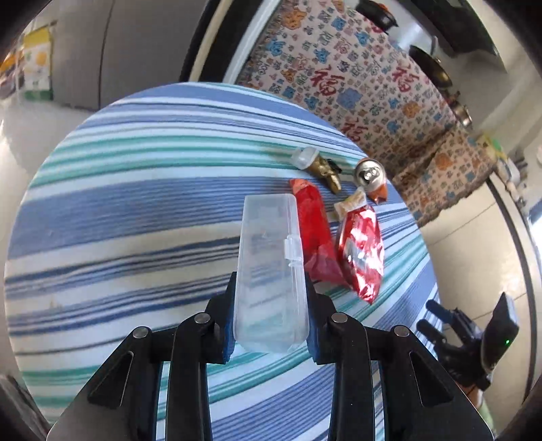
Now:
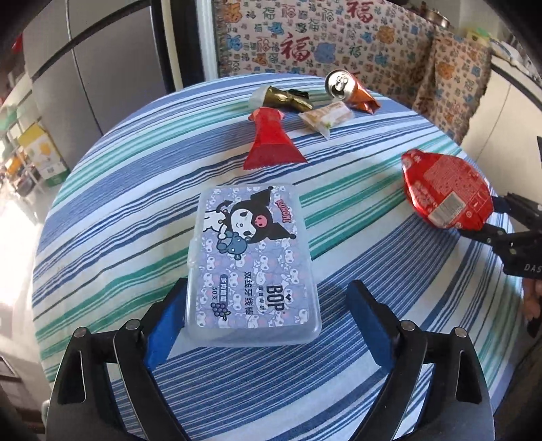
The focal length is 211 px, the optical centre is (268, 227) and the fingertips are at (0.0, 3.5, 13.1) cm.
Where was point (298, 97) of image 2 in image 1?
[333, 173]
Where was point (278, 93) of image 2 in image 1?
[321, 165]
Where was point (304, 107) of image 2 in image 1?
[334, 186]
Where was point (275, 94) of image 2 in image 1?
[320, 166]
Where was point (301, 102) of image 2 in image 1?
[335, 180]
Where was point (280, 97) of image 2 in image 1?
[322, 170]
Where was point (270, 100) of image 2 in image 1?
[312, 167]
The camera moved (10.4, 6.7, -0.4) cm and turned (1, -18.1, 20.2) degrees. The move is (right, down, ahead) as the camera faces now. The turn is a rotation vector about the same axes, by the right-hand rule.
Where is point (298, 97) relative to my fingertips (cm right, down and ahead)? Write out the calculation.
Same point in image 1: (333, 173)
Lens distortion: large, but it mostly cancels out here
Corrected for the turn = (333, 173) rotated by (-1, 18.1, -20.2) degrees = (387, 135)
Disparity in x = 387 - 298 = 89 px
Pixels from centre = 387 - 268 = 119 px
Depth = (focal length * move right - pixels from centre * move ahead) / disparity = (211 * 10.4 - 119 * (-0.4)) / 89 = (2194.4 - (-47.6)) / 89 = 2242 / 89 = 25.2 cm
Right of the camera ≈ 4.2 cm
Down from the camera ≈ -18.1 cm
From the fingertips = (right, down, depth) - fingertips = (4.2, -18.1, 25.2) - (0.0, 3.5, 13.1) = (4.2, -21.6, 12.1) cm
Between the fingers? no
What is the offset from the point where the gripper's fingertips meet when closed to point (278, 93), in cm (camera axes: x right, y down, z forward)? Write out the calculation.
Same point in image 1: (321, 165)
Lens distortion: large, but it mostly cancels out here
Corrected for the turn = (321, 165) rotated by (-1, 18.1, -20.2) degrees = (370, 133)
Disparity in x = 370 - 278 = 92 px
Pixels from centre = 370 - 268 = 102 px
Depth = (focal length * move right - pixels from centre * move ahead) / disparity = (211 * 10.4 - 102 * (-0.4)) / 92 = (2194.4 - (-40.8)) / 92 = 2235.2 / 92 = 24.3 cm
Right of the camera ≈ 1.4 cm
Down from the camera ≈ -18.1 cm
From the fingertips = (right, down, depth) - fingertips = (1.4, -18.1, 24.3) - (0.0, 3.5, 13.1) = (1.4, -21.6, 11.2) cm
Between the fingers? no
